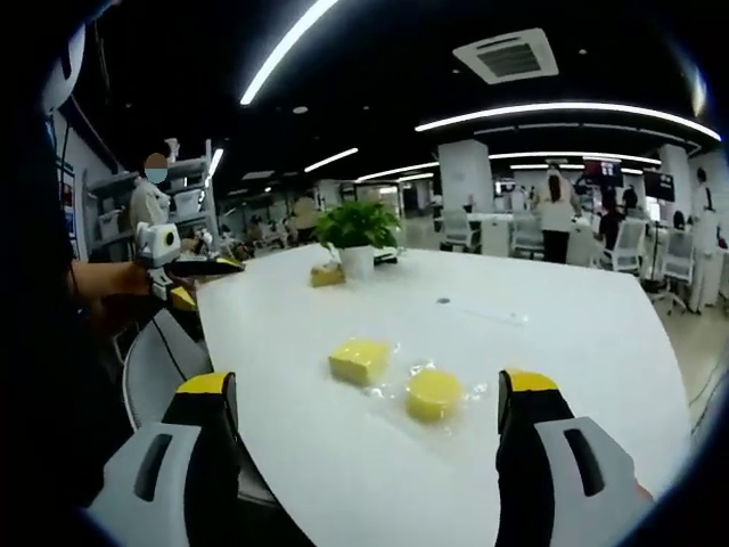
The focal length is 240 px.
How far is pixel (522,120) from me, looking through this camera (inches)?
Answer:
Somewhere near 136.3 inches.
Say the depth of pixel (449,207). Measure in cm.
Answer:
About 555.5 centimeters.
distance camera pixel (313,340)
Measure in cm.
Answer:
It's about 54.0 centimeters away.
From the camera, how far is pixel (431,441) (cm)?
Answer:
Looks like 24.2 centimeters.
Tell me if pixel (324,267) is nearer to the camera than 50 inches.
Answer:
yes
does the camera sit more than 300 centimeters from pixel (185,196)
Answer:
no
